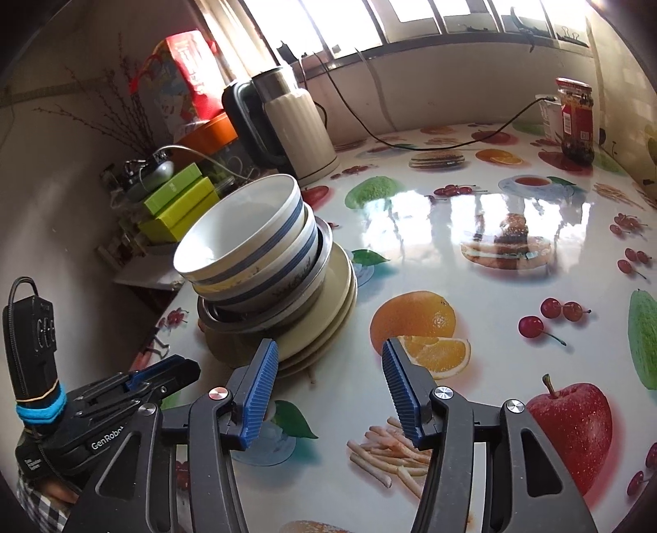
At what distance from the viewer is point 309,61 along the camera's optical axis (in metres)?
0.46

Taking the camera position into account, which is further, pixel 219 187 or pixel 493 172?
pixel 219 187

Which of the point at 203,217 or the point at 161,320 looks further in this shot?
the point at 161,320

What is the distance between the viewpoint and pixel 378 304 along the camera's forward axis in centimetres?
20.6

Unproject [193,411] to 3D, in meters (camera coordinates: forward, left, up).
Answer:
(0.064, 0.043, -0.043)

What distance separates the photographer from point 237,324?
0.16 m

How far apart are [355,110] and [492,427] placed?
0.66 meters

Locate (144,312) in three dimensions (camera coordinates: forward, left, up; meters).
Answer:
(0.909, 0.827, -0.155)

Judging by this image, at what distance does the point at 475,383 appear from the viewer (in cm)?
13.0

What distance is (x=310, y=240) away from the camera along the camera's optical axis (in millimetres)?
169

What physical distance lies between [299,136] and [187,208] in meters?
0.28

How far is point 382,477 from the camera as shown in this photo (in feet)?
0.37

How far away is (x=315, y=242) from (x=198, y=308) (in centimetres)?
11.3

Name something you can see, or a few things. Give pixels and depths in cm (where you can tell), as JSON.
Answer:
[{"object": "bowls", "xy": [246, 242], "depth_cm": 13.6}, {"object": "red-lidded jar", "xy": [575, 119]}]

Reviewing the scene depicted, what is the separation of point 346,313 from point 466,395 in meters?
0.10

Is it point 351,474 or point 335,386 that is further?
point 335,386

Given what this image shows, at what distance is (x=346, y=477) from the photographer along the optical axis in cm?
12.0

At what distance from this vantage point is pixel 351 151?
0.52 metres
